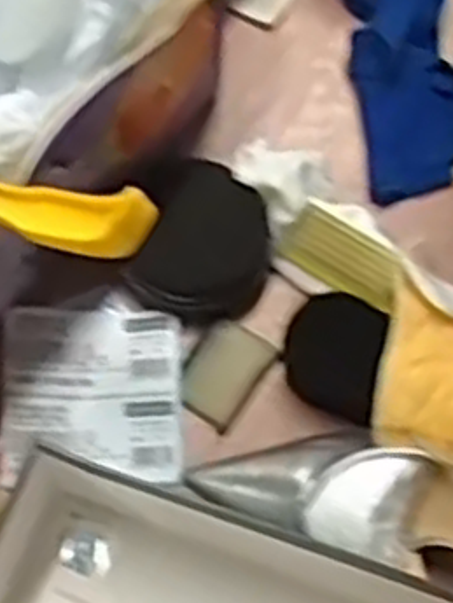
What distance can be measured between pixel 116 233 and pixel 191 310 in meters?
0.20

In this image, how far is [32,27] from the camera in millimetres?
621

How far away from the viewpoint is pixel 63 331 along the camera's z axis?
0.66 metres

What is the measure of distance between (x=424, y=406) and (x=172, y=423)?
142 mm

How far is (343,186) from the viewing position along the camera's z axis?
0.71 metres

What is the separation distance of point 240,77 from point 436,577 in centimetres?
34.4

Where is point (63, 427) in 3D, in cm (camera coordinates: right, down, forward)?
(-9.2, 7.2, 64.5)

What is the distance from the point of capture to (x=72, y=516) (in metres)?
0.62

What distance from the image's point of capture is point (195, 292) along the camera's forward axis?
26.13 inches

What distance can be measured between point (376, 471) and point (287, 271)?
6.06 inches

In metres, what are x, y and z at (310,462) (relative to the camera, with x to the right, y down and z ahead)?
(0.045, 0.086, 0.608)

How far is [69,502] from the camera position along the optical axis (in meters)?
0.63

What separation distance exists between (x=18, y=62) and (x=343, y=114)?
0.21 meters

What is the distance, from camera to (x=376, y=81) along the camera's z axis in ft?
2.44

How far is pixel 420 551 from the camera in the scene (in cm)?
60.4

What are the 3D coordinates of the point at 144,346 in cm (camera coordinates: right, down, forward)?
(-4.8, 2.7, 66.4)

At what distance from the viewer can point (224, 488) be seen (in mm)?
609

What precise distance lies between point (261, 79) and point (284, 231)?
12.8cm
